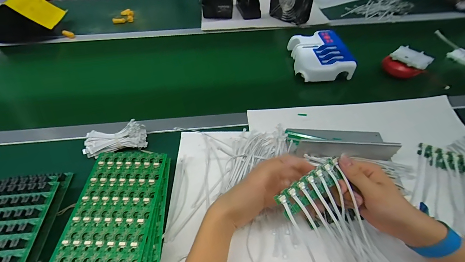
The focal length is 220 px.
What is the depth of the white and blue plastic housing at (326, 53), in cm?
63.0
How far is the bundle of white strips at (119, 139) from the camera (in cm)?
45.0
